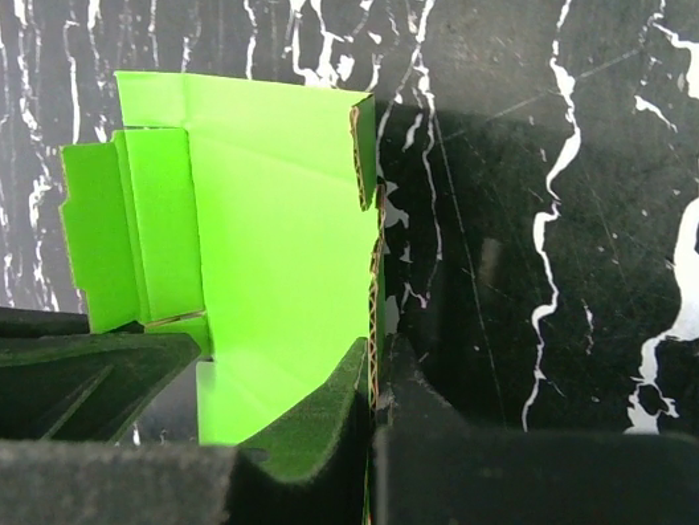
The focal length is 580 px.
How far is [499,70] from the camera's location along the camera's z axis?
14.6 centimetres

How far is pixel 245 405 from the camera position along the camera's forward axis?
25.4 cm

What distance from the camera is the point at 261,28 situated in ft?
0.715

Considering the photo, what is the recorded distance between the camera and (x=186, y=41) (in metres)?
0.258

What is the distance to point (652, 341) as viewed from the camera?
125mm

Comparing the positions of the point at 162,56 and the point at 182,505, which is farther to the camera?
the point at 162,56

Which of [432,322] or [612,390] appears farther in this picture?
[432,322]

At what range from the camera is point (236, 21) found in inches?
9.00

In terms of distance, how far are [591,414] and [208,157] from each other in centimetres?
16.6

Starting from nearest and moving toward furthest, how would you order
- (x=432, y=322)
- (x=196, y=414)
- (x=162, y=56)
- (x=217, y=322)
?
(x=432, y=322) → (x=217, y=322) → (x=162, y=56) → (x=196, y=414)

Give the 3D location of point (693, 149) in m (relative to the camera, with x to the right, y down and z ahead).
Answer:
(0.072, -0.024, 0.114)

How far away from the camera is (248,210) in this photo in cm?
22.0

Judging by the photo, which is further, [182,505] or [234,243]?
[234,243]

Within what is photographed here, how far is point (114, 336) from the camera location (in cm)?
23.5

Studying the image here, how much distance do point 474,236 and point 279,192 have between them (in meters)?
0.076

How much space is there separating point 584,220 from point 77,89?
0.321m

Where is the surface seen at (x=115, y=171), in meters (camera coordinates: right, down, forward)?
(-0.087, -0.034, 0.226)

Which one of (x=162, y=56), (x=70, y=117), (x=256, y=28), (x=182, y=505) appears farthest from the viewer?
(x=70, y=117)

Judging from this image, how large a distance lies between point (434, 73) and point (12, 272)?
48.6 centimetres

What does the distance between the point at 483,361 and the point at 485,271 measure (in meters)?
0.027

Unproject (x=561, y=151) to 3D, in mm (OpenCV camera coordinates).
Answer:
(52, -27, 136)

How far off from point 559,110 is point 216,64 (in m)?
0.156

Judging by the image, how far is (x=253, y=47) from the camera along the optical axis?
8.75 inches
